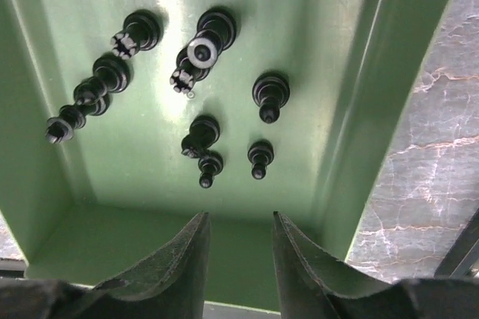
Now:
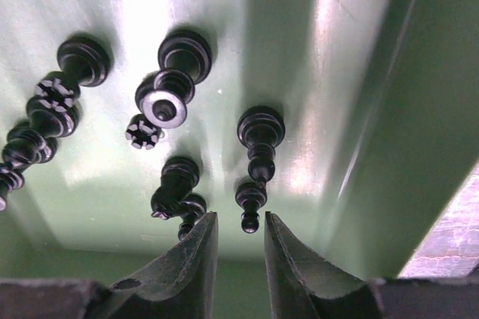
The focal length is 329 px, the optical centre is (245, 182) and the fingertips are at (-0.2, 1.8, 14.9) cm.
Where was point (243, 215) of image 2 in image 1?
[254, 165]
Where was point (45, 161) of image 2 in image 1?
[99, 113]
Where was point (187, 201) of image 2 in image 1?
[208, 154]
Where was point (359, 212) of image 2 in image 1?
[349, 177]
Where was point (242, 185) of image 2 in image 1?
[254, 144]
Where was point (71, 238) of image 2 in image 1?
[106, 193]
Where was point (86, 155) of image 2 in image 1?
[130, 113]
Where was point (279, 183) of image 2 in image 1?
[284, 144]
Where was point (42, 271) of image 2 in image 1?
[80, 224]
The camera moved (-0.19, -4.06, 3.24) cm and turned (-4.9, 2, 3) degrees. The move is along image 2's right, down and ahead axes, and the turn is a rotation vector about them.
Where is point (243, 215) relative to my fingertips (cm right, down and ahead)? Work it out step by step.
In image 1: (254, 165)
Lens distortion: small
Without the rotation = (254, 165) rotated by (4.9, -2, -3) degrees = (241, 136)
Disparity in y = 136 - 215 = -79 px
Pixels from centre = 136 - 182 = -46 px
Depth = (focal length * move down - pixels from centre * move ahead) / disparity = (329 * (-4.06) - (-46) * 3.24) / (-79) = (-1335.74 - (-149.04)) / (-79) = -1186.7 / (-79) = 15.0 cm
Right of the camera = (x - centre x) * depth / focal length = (243 - 245) * 15.0 / 329 = -0.1 cm
Down from the camera = (y - centre y) * depth / focal length = (215 - 182) * 15.0 / 329 = 1.5 cm
From the fingertips = (right, down, depth) - fingertips = (-0.1, 1.5, 15.0) - (-0.2, 1.8, 14.9) = (0.1, -0.3, 0.1) cm
Between the fingers? yes
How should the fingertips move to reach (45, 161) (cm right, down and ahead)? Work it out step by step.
In image 1: (99, 113)
Lens distortion: small
Without the rotation = (99, 113) rotated by (4.9, -2, -3) degrees = (77, 90)
Disparity in y = 90 - 161 = -71 px
Pixels from centre = 90 - 182 = -92 px
Depth = (focal length * move down - pixels from centre * move ahead) / disparity = (329 * (-4.06) - (-92) * 3.24) / (-71) = (-1335.74 - (-298.08)) / (-71) = -1037.66 / (-71) = 14.6 cm
Right of the camera = (x - centre x) * depth / focal length = (45 - 245) * 14.6 / 329 = -8.9 cm
Down from the camera = (y - centre y) * depth / focal length = (161 - 182) * 14.6 / 329 = -0.9 cm
From the fingertips = (right, down, depth) - fingertips = (-8.9, -0.9, 14.6) - (-0.2, 1.8, 14.9) = (-8.7, -2.7, -0.3) cm
Between the fingers? no
